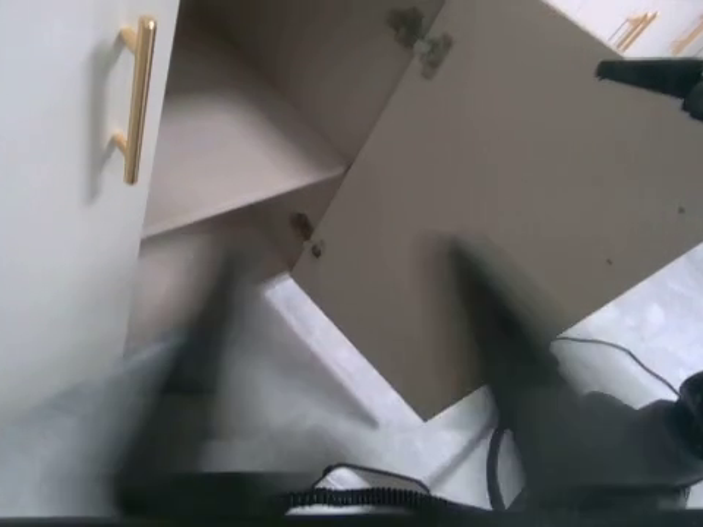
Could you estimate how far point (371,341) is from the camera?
~92.3 cm.
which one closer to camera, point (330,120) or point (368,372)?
Point (330,120).
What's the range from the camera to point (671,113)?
~53.2 cm.
